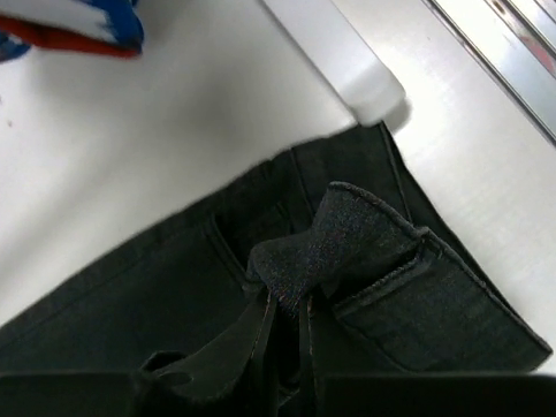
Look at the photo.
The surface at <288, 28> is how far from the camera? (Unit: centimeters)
26.2 cm
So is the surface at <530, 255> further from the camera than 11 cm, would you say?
Yes
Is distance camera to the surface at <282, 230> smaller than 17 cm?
No
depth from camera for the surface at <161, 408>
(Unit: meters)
0.037 m
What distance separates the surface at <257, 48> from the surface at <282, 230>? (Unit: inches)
4.5 in
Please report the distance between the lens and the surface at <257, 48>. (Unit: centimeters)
28.8 cm
